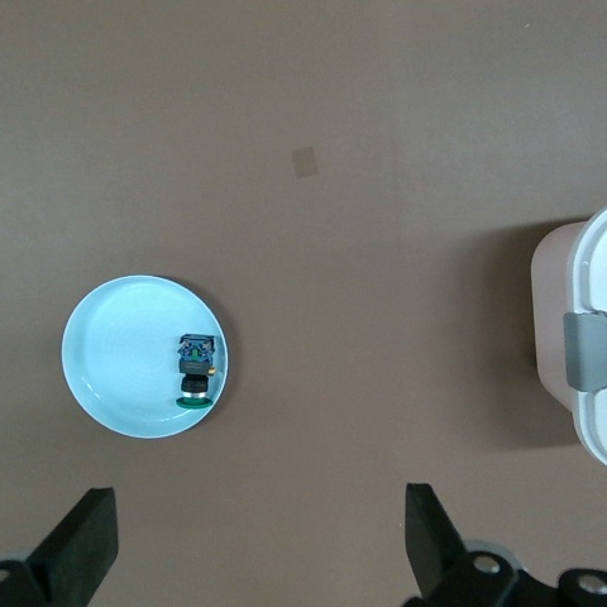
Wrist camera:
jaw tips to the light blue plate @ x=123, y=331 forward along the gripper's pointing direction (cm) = 38.6
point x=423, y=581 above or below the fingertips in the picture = below
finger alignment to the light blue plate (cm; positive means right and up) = [-18.3, 0.3]
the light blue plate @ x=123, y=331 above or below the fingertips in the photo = above
